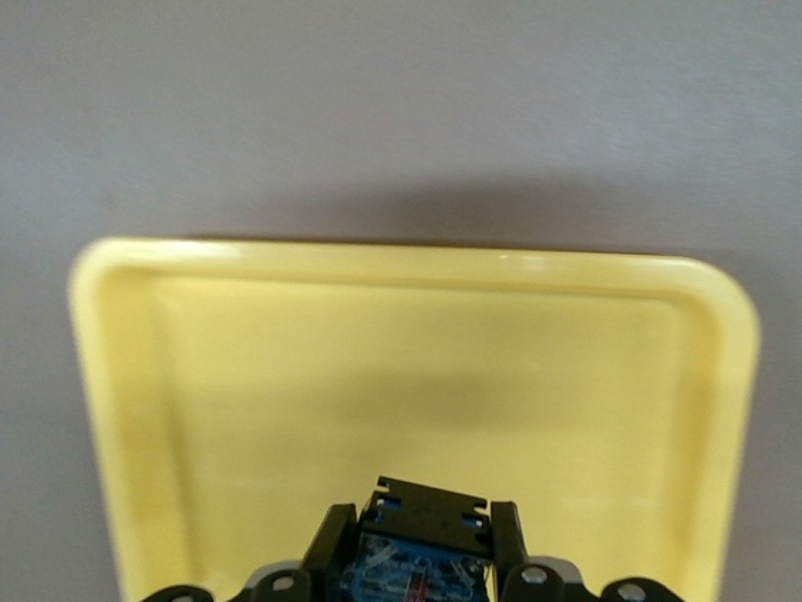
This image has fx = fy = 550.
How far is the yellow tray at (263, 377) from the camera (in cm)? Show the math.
Physical size ≈ 33.7 cm
Edge pixels: (93, 421), (743, 432)
Size in the image = √((743 − 93)² + (432 − 421)²) = 650 px
Distance = focal length × physical size / size in the image = 550 × 33.7 / 650 = 28.5 cm
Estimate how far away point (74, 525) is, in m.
0.366
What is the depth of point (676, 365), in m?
0.264
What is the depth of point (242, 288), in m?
0.298
